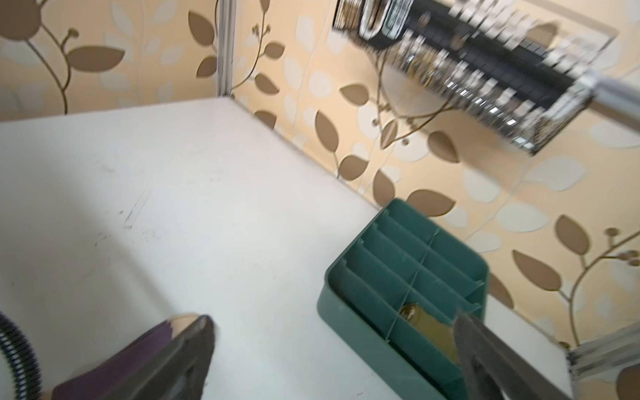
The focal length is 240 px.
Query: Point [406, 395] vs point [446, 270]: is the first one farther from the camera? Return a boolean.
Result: false
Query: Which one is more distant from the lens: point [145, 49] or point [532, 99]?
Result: point [145, 49]
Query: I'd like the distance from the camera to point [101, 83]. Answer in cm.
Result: 62.5 centimeters
